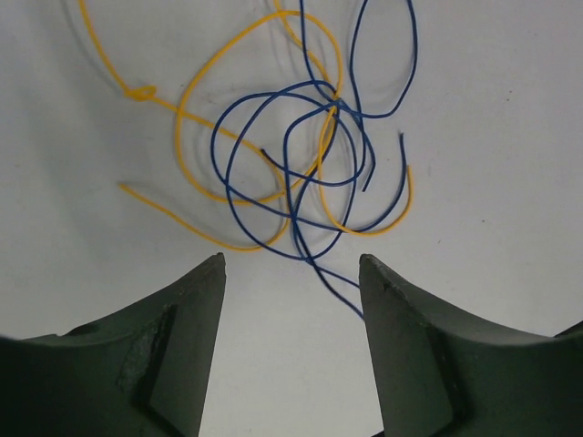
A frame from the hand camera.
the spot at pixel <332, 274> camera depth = 8.7 inches
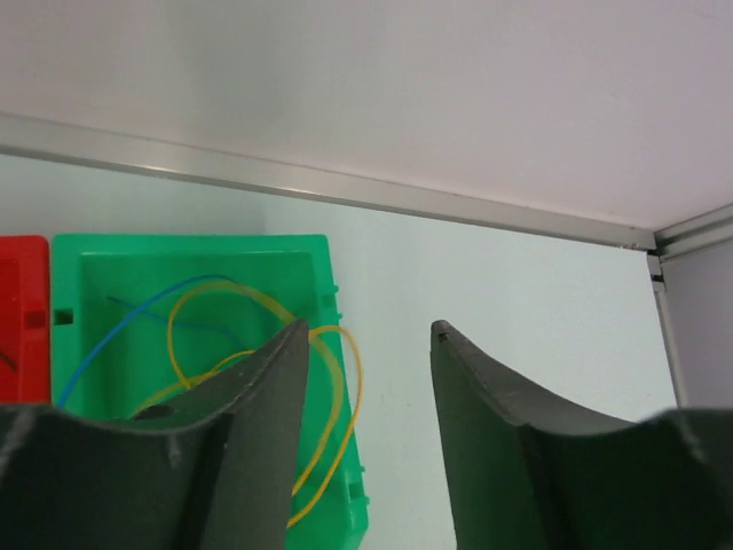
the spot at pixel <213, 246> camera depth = 8.3 inches
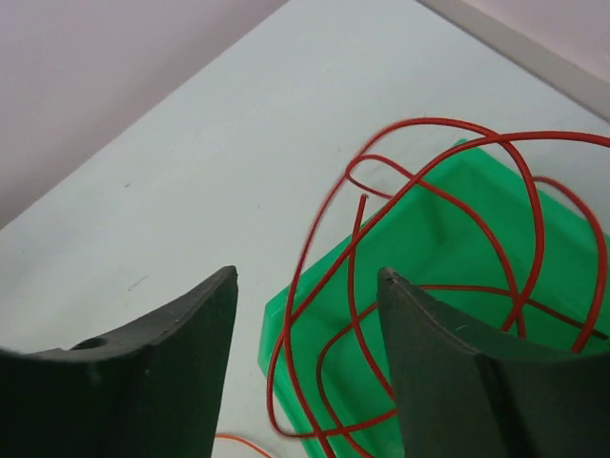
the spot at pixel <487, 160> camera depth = 7.1 inches
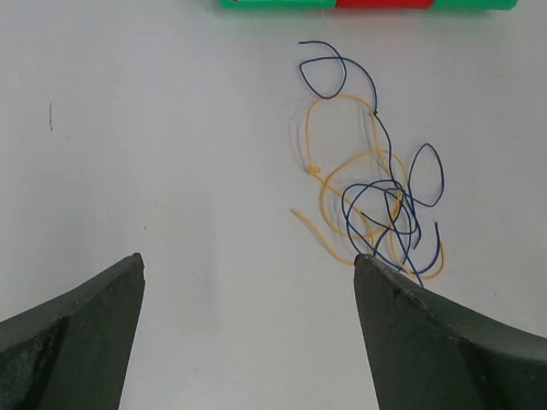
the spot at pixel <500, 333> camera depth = 3.2 inches
